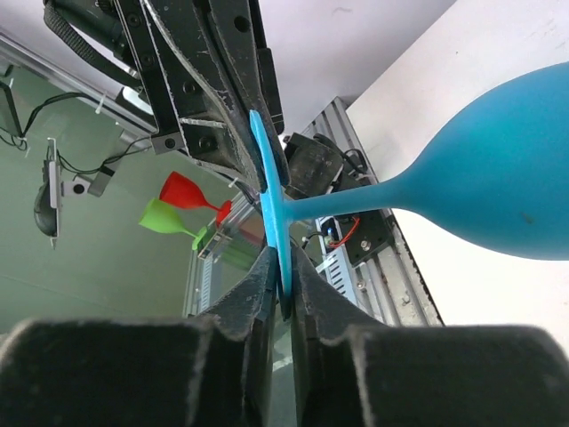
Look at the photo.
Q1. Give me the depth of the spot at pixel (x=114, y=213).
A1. 0.938m

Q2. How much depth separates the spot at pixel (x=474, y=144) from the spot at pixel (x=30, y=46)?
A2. 0.488m

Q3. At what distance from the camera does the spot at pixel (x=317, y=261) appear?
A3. 0.559m

